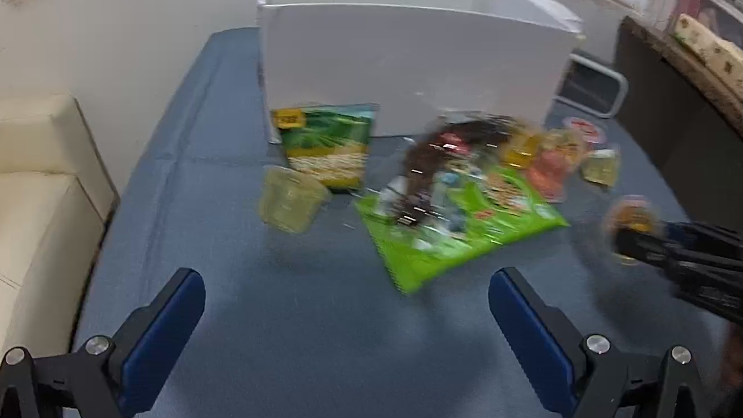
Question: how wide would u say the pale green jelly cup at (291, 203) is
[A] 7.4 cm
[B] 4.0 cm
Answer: [B]

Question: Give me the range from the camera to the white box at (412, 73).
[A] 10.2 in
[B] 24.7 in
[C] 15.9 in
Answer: [A]

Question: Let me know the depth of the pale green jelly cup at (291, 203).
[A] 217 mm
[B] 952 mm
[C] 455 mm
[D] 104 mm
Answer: [A]

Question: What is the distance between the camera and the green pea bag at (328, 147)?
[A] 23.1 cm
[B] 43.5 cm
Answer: [A]

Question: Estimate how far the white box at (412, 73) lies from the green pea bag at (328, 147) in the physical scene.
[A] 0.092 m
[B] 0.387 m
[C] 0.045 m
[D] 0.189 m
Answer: [A]

